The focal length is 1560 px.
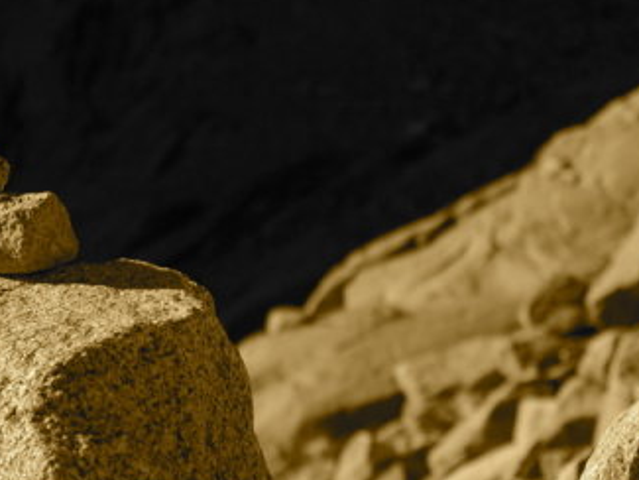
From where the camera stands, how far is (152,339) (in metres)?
2.48

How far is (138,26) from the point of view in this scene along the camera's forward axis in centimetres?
1022

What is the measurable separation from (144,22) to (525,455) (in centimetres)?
588

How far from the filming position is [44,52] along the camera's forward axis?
1008cm

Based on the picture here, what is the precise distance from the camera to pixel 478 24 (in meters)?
9.40

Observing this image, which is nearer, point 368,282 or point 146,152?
point 368,282

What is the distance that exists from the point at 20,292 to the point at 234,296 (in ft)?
17.7

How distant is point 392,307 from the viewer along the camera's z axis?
684 cm

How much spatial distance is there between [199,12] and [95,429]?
8.02 metres

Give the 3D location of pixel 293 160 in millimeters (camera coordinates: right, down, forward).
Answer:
(-150, -461, 9096)

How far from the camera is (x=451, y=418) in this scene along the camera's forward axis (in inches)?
231

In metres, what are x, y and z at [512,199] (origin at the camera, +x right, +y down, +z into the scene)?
(0.88, -0.18, 7.21)

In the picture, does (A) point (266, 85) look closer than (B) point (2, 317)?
No

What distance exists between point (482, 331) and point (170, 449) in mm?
4020

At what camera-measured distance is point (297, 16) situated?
32.9 ft

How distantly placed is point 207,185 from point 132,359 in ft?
22.0

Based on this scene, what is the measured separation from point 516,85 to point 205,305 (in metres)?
6.46

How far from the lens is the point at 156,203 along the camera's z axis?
9109 mm

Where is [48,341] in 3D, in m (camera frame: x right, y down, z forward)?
(-0.43, 0.16, 2.47)

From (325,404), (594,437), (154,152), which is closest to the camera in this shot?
(594,437)

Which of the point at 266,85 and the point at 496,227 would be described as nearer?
the point at 496,227

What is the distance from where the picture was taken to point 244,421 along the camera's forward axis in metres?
2.67

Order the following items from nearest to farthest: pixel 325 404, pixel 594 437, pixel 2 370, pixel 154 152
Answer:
pixel 2 370 < pixel 594 437 < pixel 325 404 < pixel 154 152
